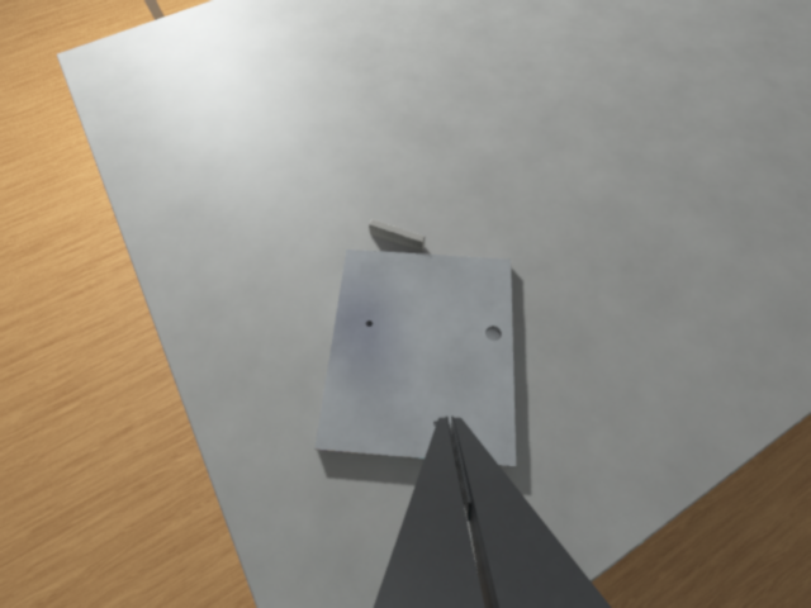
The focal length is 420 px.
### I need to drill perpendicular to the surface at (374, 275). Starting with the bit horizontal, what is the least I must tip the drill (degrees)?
90 degrees

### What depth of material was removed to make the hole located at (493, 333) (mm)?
10mm

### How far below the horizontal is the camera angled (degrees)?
66 degrees

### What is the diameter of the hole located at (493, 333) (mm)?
16mm

